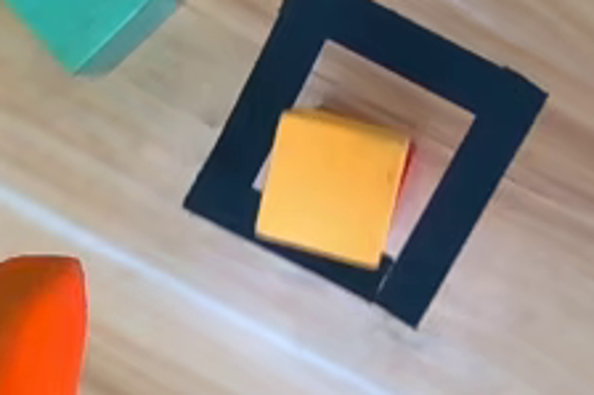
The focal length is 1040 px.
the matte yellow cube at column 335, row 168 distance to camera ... 313 millimeters
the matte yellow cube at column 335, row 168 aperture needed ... 39 millimeters
